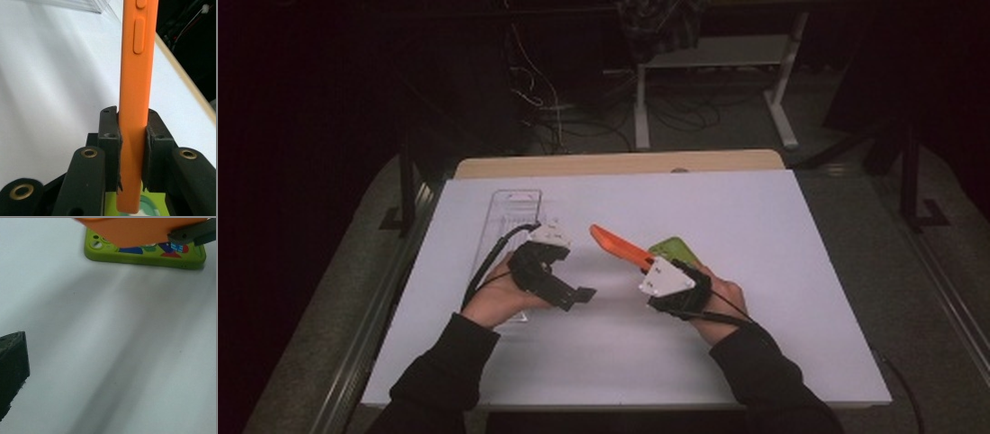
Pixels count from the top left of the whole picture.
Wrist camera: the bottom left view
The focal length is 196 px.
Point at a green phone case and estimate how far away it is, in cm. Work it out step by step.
Position in the image: (148, 256)
Edges: (83, 243), (205, 260)
Size in the image = √((205 − 83)² + (260 − 243)²) = 123 px
Physical size ≈ 14.9 cm
Distance from the camera = focal length × physical size / size in the image = 196 × 14.9 / 123 = 23.7 cm
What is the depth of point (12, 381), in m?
0.074
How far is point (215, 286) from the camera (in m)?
0.233
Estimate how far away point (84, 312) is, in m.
0.206
